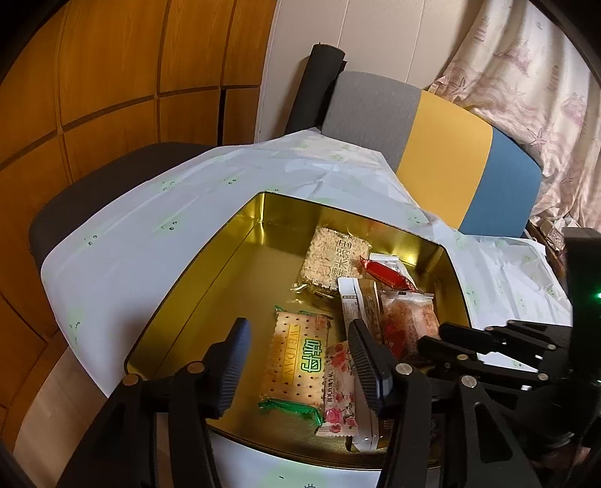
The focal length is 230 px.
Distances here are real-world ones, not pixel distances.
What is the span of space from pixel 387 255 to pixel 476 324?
0.172 metres

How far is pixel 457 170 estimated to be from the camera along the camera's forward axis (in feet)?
2.506

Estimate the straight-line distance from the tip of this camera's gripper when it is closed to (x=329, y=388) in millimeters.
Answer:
76

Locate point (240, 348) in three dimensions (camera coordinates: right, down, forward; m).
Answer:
(-0.026, 0.040, 0.098)

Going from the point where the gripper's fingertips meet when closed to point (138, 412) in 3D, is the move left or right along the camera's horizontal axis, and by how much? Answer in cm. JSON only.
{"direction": "left", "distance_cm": 5.1}

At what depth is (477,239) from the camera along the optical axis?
0.815 m

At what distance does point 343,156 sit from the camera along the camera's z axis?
662 millimetres

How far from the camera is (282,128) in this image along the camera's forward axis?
1246 millimetres

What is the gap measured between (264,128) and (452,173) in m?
1.117

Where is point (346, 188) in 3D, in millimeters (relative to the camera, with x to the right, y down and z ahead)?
(103, -155, 463)

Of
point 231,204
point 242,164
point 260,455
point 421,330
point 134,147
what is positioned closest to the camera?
point 260,455

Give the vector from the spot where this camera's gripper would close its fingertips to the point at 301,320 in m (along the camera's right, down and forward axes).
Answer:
(0.004, 0.018, 0.076)

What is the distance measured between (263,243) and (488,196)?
1041 mm

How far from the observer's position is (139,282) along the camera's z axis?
0.734ft

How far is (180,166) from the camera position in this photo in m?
0.451

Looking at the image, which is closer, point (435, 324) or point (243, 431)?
point (243, 431)

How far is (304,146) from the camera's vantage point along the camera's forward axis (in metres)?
0.664

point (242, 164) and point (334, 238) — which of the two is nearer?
point (334, 238)

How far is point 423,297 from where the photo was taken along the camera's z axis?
0.775ft

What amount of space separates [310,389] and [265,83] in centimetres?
150.8

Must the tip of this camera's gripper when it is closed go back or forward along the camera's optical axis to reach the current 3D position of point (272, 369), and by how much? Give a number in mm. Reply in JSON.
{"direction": "forward", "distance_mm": 36}

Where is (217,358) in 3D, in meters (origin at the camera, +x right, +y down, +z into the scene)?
(-0.032, 0.038, 0.082)

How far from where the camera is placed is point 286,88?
1.070m

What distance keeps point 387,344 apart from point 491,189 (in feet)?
3.377

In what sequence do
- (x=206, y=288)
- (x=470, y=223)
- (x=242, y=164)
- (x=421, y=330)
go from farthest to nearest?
(x=470, y=223)
(x=242, y=164)
(x=206, y=288)
(x=421, y=330)

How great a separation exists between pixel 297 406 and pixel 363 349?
0.311 feet

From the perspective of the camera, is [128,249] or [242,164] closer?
[128,249]
